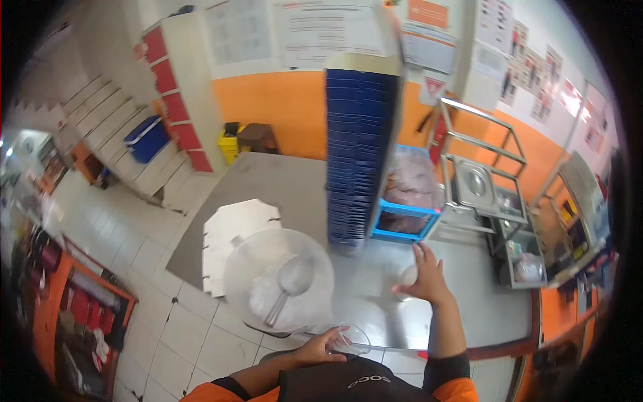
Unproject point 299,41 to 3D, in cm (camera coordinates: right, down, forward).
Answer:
(-6.6, -122.8, 124.5)

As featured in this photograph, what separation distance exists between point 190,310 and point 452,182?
5.763 ft

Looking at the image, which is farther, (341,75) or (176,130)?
(176,130)

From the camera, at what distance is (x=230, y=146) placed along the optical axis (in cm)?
179.4

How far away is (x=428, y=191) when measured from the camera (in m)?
0.556

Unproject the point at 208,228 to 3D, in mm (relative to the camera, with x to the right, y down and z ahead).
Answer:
(-385, 108, 718)

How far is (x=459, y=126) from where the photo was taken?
1.096m

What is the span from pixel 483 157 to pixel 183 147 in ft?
9.320

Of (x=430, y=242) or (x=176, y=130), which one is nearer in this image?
(x=430, y=242)

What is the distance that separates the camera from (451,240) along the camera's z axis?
0.605m

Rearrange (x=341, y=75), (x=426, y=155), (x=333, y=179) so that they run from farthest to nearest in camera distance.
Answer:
(x=426, y=155) → (x=333, y=179) → (x=341, y=75)

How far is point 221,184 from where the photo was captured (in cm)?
87.0

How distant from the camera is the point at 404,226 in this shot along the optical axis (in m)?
0.639

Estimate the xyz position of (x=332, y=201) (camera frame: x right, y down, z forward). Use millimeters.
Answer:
(58, 3, 488)

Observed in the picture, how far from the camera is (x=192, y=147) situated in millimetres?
1810

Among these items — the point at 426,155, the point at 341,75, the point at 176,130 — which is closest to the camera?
the point at 341,75

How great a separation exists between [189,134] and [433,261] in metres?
2.074

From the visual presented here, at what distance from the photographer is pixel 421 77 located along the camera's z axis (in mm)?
1145

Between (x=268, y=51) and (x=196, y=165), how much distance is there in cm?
135.7

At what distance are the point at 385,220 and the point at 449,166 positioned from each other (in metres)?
0.277

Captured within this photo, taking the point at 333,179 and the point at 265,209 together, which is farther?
the point at 265,209

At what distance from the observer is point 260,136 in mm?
1830

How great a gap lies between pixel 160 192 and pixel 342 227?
7.198 feet
